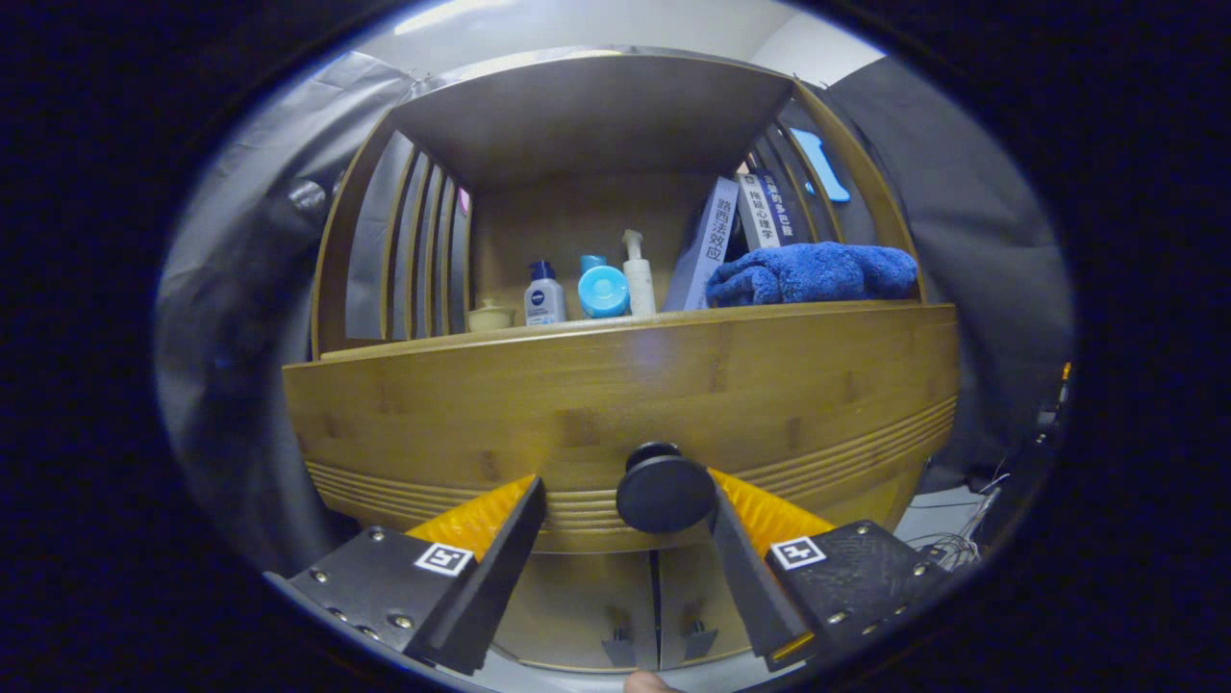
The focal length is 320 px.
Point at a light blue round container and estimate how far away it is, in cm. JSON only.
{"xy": [602, 291], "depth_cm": 18.6}
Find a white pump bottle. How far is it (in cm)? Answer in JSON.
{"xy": [637, 274], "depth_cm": 47.2}
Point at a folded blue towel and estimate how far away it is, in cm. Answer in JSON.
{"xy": [813, 273], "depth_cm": 18.8}
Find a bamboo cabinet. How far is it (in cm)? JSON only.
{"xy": [615, 384], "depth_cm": 16.9}
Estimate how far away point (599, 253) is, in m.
0.532
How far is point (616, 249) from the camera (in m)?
0.532
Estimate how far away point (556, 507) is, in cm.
16.2
